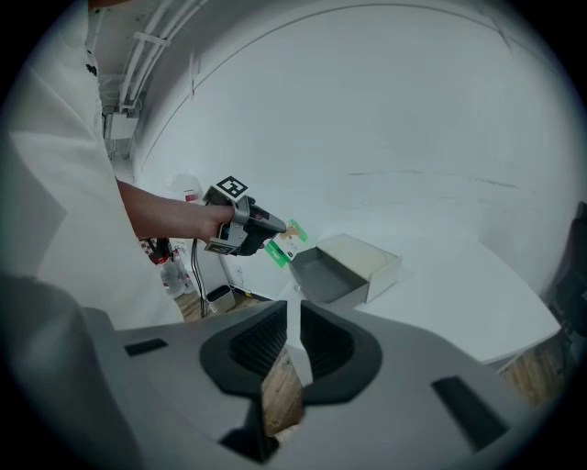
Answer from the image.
package position in the image:
[286, 240]
the point at [335, 229] rearward offset from the point at [393, 291] (cm):
37.3
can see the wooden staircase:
NO
the container at [344, 272] distance from lens (cm):
29.3
